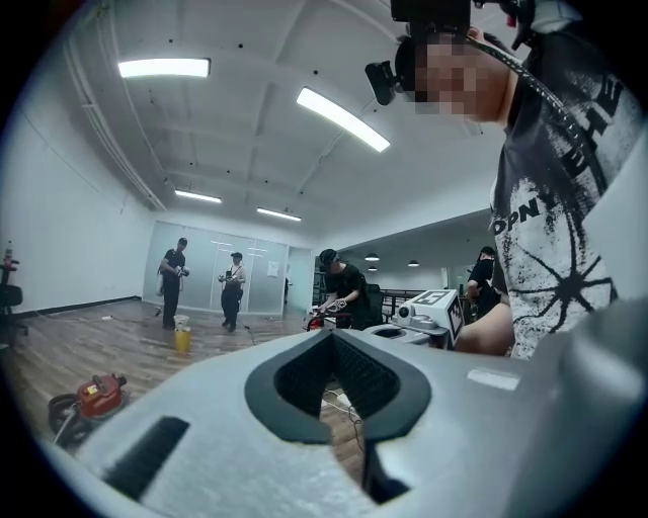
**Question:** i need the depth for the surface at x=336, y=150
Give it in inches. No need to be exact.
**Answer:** Its depth is about 94 in.

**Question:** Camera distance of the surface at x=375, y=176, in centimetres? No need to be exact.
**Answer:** It's about 283 cm away.

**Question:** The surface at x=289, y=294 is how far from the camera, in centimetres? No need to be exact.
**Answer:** Estimated at 457 cm.

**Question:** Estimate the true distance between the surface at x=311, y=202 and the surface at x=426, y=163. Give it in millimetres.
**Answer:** Close to 2792 mm.

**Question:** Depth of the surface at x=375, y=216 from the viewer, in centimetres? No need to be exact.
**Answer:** Estimated at 313 cm.

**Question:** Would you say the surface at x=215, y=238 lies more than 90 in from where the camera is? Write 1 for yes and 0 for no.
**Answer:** 1

